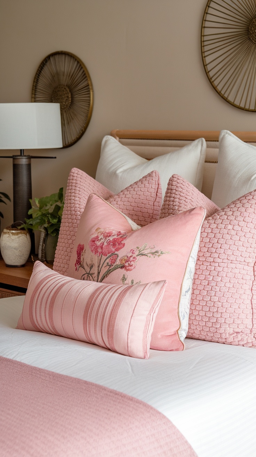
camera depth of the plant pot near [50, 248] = 355.5 centimeters
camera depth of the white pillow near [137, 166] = 329.8 centimeters
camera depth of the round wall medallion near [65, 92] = 405.1 centimeters
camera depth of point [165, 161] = 320.8 centimeters
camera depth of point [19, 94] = 439.5 centimeters
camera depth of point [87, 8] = 392.2 centimeters
